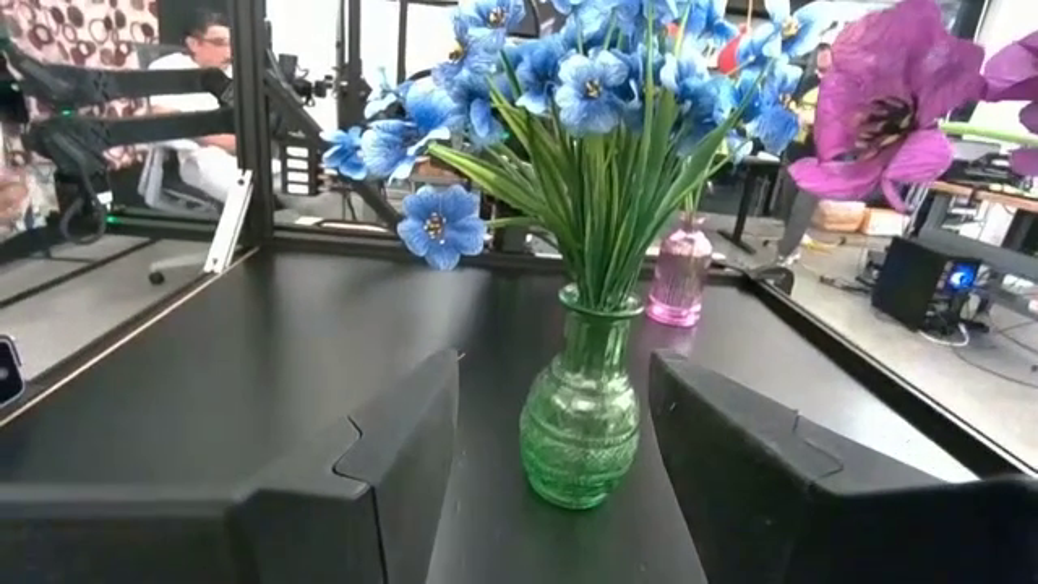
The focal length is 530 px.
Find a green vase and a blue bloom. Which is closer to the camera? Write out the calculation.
Green vase: at (578, 422), depth ≈ 31.1 cm
Blue bloom: at (592, 75), depth ≈ 22.7 cm
Depths: 22.7 < 31.1
Closer: blue bloom
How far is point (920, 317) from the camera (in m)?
3.046
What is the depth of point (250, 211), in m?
0.718
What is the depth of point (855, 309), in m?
3.341
